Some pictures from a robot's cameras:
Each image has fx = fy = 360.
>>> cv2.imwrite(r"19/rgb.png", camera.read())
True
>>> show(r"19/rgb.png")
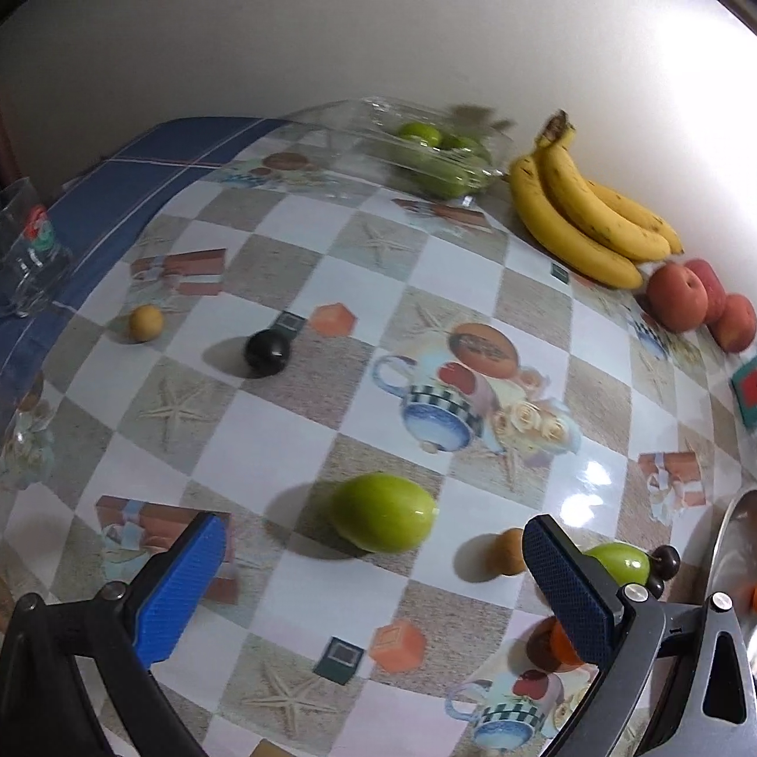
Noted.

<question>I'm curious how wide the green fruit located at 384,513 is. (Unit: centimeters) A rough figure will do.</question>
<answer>That'd be about 5 centimetres.</answer>
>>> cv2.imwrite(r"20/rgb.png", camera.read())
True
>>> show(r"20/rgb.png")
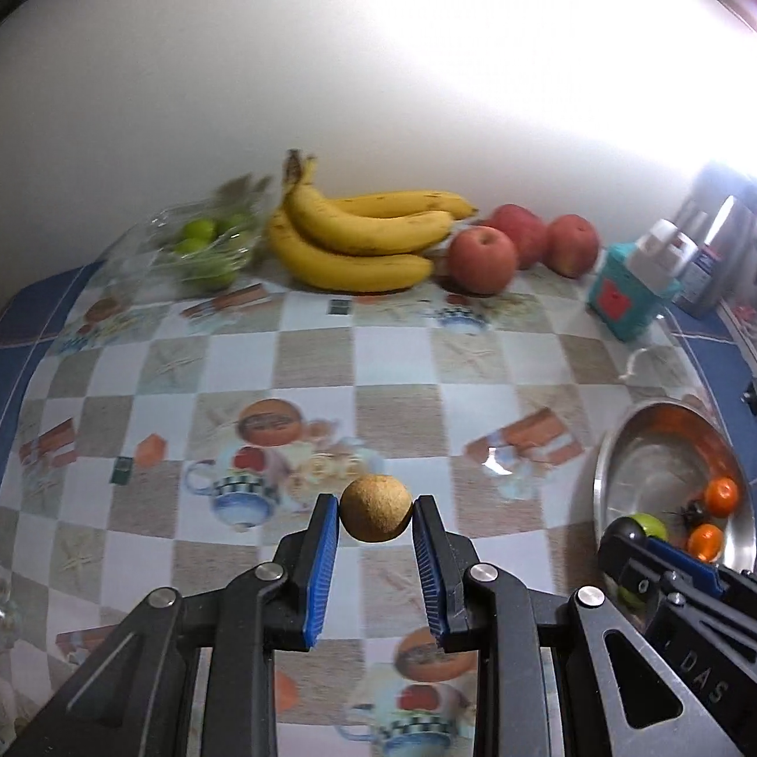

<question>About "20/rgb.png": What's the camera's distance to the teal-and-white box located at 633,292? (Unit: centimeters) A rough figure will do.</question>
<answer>I'd say 28 centimetres.</answer>
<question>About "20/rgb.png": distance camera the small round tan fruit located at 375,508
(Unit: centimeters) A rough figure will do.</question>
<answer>Depth: 11 centimetres.</answer>
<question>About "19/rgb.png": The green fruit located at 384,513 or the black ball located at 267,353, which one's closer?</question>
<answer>The green fruit is nearer.</answer>
